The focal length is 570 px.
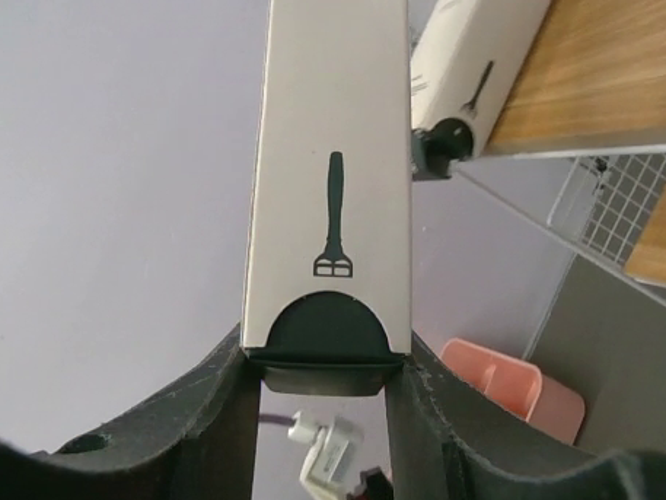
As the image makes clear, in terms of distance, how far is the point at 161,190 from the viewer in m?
0.730

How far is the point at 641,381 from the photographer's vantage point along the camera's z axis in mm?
621

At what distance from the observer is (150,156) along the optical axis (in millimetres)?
722

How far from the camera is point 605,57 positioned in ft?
0.700

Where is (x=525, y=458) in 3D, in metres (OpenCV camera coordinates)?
(0.023, 0.024, 0.066)

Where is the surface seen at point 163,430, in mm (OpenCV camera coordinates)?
(-23, 25, 79)

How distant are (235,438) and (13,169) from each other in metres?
0.701

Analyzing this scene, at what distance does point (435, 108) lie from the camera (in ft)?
0.842

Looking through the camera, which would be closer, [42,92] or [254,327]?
[254,327]

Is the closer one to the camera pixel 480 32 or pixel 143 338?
pixel 480 32

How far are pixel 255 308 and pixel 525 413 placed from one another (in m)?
0.663

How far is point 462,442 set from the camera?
0.244 feet

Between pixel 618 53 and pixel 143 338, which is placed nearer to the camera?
pixel 618 53

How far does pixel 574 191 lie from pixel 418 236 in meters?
0.270

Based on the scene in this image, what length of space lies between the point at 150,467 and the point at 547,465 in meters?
0.042

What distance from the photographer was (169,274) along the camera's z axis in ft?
2.437

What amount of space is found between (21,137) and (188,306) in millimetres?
286

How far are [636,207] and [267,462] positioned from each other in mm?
611

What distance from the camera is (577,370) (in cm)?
71.1

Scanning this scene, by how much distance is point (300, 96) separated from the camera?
126mm

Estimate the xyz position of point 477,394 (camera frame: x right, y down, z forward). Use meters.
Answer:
(0.024, 0.024, 0.095)

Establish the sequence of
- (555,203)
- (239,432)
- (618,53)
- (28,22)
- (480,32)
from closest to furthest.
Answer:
(239,432) → (618,53) → (480,32) → (28,22) → (555,203)

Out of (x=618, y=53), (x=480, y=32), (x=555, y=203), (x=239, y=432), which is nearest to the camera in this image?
(x=239, y=432)
